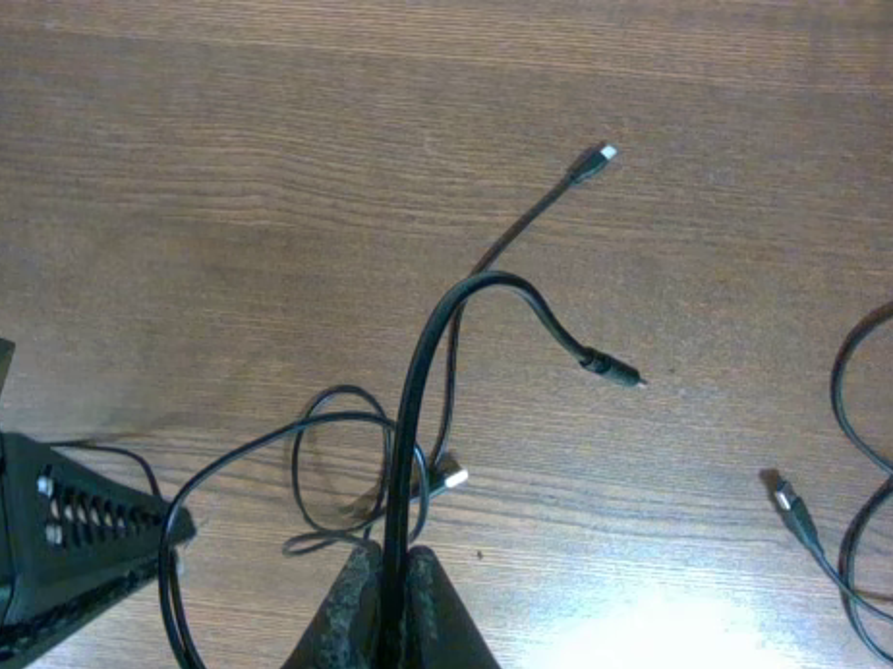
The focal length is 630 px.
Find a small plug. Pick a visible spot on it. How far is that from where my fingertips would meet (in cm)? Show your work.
Where the fingertips would meet: pixel (398, 576), depth ≈ 9.5 cm
Small plug: pixel (602, 153), depth ≈ 37.1 cm
Forward = object depth − fingertip depth = 37.1 − 9.5 = 27.6 cm
Right of the fingertips ≈ 12.0 cm
Down from the fingertips ≈ -14.9 cm
Distance = √(forward² + right² + down²) = √(27.6² + 12.0² + (-14.9)²) = 33.6 cm
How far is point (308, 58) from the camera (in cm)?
37.6
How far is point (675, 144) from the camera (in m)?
0.375
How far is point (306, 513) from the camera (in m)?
0.377
